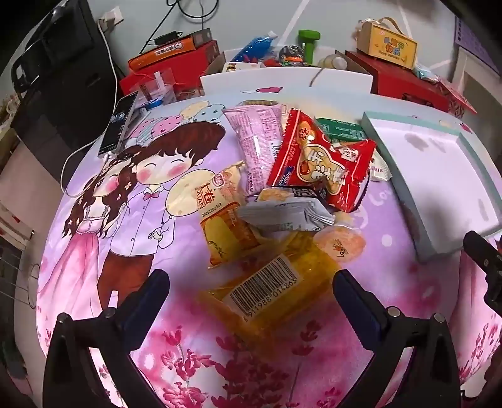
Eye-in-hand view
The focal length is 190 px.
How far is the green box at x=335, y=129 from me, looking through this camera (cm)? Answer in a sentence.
The green box at x=335, y=129 appears at a camera distance of 21.8 centimeters.
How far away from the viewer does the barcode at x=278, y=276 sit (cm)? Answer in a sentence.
The z-distance from the camera to the barcode at x=278, y=276 is 12.0 centimeters.
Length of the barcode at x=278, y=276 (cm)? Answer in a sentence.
The actual length of the barcode at x=278, y=276 is close to 4.9 centimeters.
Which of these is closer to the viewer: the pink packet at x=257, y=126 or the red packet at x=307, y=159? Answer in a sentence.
Between the pink packet at x=257, y=126 and the red packet at x=307, y=159, the lens is nearest to the red packet.
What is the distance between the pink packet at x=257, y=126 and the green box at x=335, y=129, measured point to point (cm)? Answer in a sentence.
From the pink packet at x=257, y=126 to the green box at x=335, y=129 it is 11.7 centimeters.
